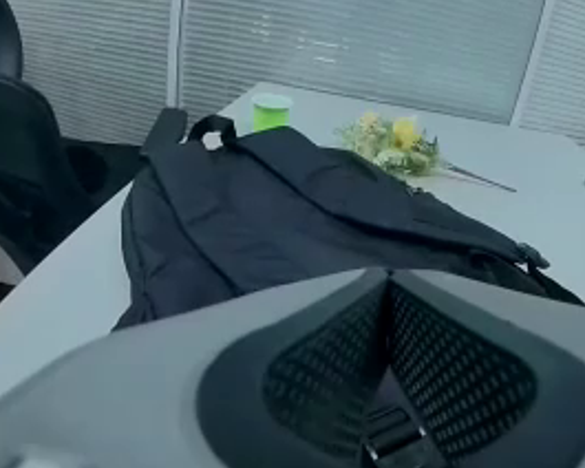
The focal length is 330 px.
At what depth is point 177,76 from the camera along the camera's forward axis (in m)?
0.96

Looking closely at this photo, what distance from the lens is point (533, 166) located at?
60.7cm

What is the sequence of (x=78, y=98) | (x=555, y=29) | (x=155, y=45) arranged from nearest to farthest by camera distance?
(x=555, y=29) < (x=155, y=45) < (x=78, y=98)

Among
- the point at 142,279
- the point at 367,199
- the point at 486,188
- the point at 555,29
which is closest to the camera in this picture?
the point at 142,279

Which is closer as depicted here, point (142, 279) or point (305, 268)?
point (142, 279)

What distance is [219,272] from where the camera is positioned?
30.1 centimetres

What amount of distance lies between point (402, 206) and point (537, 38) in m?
0.81

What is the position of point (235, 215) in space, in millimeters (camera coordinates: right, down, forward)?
(-61, -19, 373)

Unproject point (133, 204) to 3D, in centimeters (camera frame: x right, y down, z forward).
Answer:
(-15.3, -2.2, 32.7)

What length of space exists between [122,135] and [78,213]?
657 millimetres

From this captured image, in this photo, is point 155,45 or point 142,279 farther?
point 155,45

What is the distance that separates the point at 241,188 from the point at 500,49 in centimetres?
84.0

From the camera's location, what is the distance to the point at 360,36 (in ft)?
2.58

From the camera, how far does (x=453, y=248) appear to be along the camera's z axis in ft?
1.03

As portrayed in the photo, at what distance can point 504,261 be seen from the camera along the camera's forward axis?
0.963ft

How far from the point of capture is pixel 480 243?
11.97 inches

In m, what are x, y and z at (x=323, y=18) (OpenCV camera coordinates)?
(0.061, -0.577, 0.779)

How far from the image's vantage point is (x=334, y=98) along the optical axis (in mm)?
858

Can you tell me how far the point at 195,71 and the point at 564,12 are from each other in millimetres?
1152

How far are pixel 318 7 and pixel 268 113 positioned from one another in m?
0.47

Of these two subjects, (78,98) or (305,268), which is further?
(78,98)

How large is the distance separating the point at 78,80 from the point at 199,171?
100.6cm

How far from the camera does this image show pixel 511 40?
0.69 m
